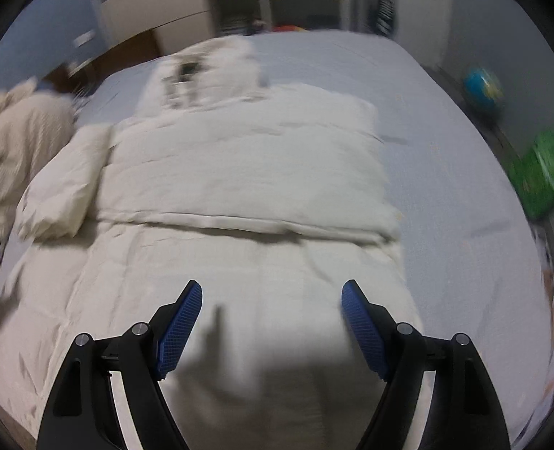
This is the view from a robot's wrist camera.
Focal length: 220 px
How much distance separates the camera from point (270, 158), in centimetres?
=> ~19.4 centimetres.
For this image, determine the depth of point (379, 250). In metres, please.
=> ~0.170 metres.
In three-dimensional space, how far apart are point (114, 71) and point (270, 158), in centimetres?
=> ~145.8 centimetres.
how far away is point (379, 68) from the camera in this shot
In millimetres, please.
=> ~433 millimetres.
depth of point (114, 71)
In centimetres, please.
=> ~82.8 centimetres.
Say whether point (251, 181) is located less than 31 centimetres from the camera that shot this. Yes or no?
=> Yes.
